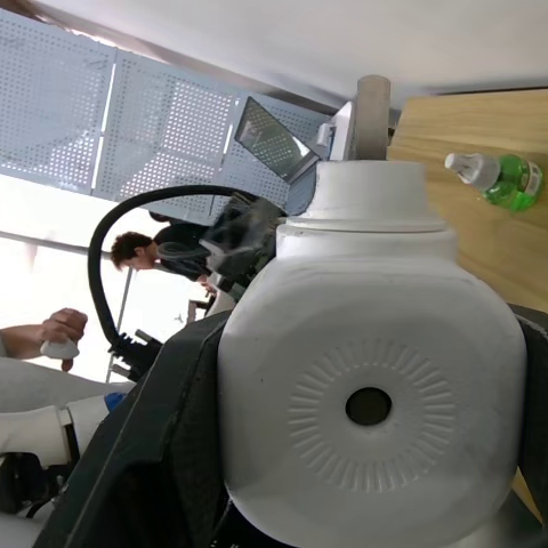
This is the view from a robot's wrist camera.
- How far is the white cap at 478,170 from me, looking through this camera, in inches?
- 14 inches
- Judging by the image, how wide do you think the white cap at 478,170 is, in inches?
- 1 inch
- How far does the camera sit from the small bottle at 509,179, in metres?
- 0.37 metres
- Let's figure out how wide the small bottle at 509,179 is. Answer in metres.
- 0.04 metres
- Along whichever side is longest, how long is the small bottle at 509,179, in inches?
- 3 inches
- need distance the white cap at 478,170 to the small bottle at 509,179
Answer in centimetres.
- 3 centimetres
